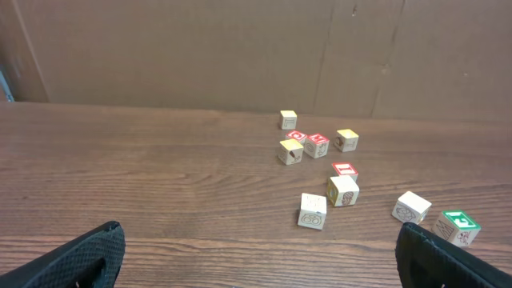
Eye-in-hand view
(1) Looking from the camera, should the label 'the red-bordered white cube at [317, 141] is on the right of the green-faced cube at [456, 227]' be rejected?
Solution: Yes
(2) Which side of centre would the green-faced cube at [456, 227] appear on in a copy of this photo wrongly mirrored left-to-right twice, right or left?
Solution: Right
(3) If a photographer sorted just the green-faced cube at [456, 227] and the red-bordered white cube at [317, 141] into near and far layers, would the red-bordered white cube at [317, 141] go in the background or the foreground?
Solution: The background
